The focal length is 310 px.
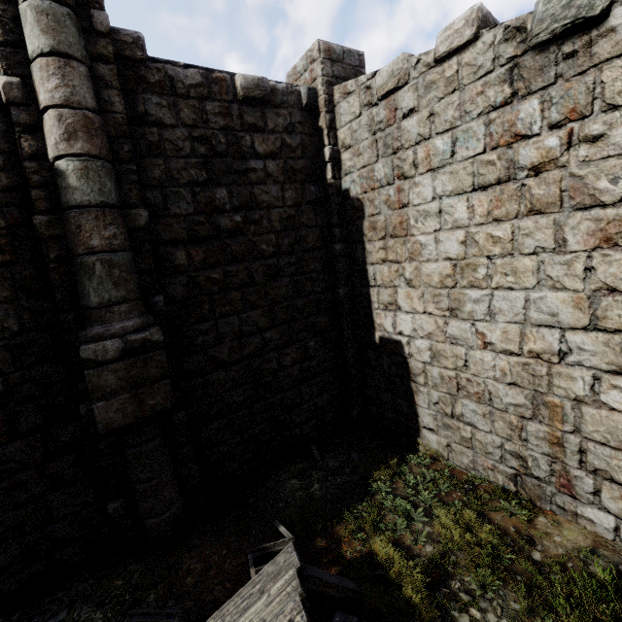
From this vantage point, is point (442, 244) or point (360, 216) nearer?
point (442, 244)

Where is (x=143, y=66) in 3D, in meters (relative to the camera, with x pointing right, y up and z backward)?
(-2.63, 3.84, -4.88)

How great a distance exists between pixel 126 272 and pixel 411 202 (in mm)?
4673

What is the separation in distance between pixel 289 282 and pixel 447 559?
5.13 metres

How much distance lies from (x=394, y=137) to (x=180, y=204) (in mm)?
3886

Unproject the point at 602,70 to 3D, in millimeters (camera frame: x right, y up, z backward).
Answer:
(3013, 2490, -3219)

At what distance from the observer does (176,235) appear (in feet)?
17.4

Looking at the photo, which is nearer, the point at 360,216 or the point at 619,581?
the point at 619,581

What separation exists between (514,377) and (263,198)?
528 centimetres

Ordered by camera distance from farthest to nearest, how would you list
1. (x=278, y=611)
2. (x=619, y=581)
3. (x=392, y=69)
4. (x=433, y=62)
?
1. (x=392, y=69)
2. (x=433, y=62)
3. (x=619, y=581)
4. (x=278, y=611)

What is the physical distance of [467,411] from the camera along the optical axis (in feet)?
17.4

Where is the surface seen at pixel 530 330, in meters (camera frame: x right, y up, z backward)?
(2.98, -0.27, -4.23)

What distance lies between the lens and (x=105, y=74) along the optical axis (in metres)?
4.40

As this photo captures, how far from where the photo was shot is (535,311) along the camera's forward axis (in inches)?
163

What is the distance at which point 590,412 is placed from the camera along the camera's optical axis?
386cm

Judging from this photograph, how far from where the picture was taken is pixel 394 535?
4.53 m

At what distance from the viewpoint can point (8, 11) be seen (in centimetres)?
383

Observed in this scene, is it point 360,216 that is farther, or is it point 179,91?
point 360,216

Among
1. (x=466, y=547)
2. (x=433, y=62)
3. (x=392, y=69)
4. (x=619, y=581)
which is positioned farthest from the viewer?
(x=392, y=69)

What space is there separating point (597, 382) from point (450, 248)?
2535 mm

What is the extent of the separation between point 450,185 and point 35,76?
228 inches

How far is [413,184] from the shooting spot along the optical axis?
529cm

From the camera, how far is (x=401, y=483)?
5512 millimetres
